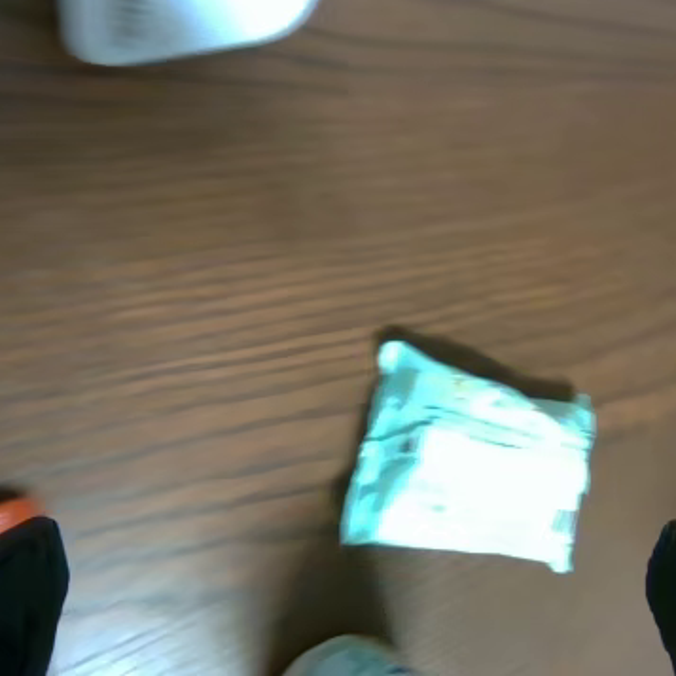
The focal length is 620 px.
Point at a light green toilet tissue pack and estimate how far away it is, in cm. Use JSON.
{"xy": [468, 485], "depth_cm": 24.8}
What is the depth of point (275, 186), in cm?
24.5
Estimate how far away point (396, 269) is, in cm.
26.8
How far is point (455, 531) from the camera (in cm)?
25.0
